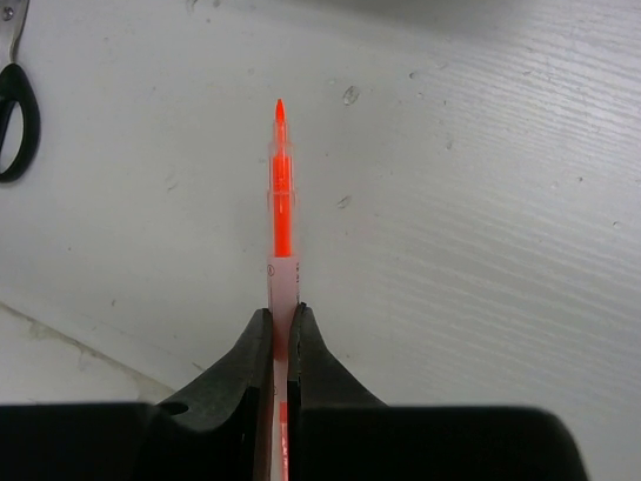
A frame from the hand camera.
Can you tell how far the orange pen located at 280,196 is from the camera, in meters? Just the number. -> 0.141
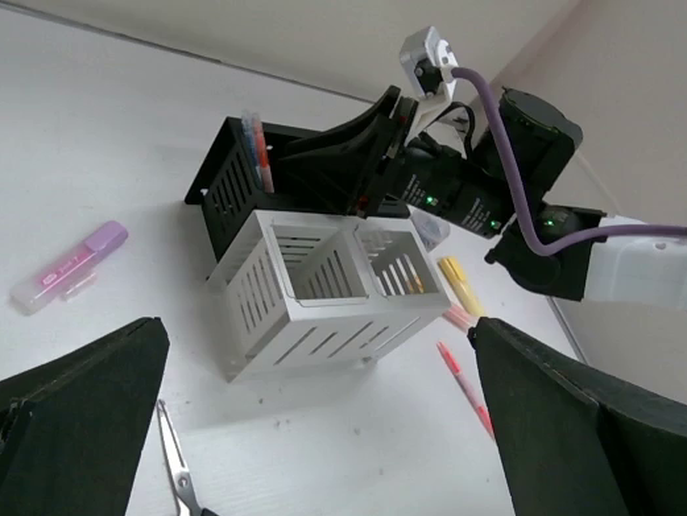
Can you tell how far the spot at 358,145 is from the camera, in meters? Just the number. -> 0.429
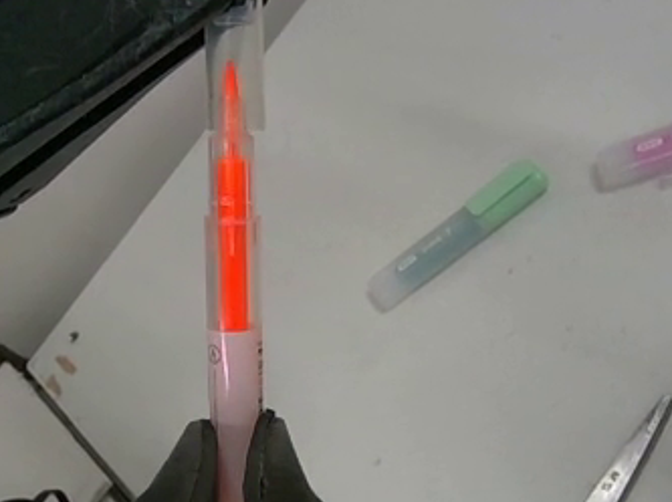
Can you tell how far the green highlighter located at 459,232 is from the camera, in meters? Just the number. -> 0.469
